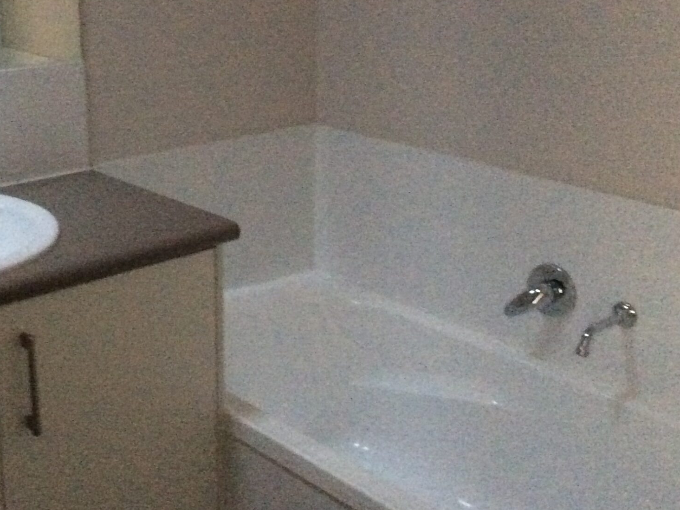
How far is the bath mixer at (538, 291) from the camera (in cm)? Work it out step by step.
Endpoints: (505, 304), (574, 304)
Actual size ≈ 14.9 cm
Size in pixels = 574 - 505 = 69 px
Focal length ≈ 1130 px
Distance from the camera = focal length · actual size / size in pixels = 1130 · 14.9 / 69 = 244.0 cm
